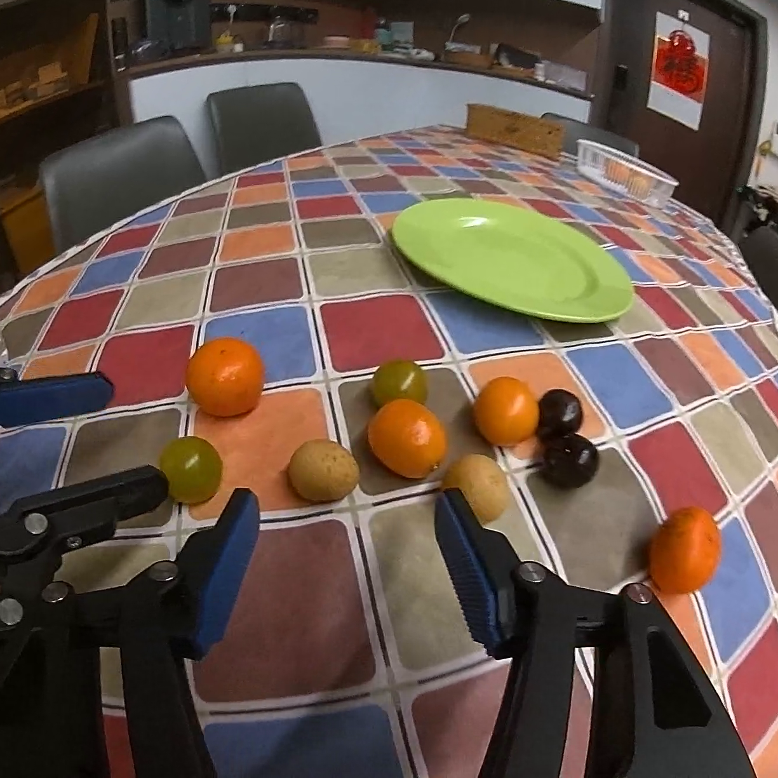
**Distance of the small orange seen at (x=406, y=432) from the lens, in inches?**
Approximately 6.2 in

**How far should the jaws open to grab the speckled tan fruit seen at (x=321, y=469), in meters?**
Approximately 0.029 m

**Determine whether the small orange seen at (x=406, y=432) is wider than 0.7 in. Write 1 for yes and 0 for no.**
1

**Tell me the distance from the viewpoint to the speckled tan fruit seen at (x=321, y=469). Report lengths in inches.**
Approximately 5.9 in

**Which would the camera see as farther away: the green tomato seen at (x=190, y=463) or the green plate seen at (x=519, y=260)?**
The green plate

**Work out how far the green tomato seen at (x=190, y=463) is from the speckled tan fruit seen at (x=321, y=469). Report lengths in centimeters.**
Approximately 5.4 cm

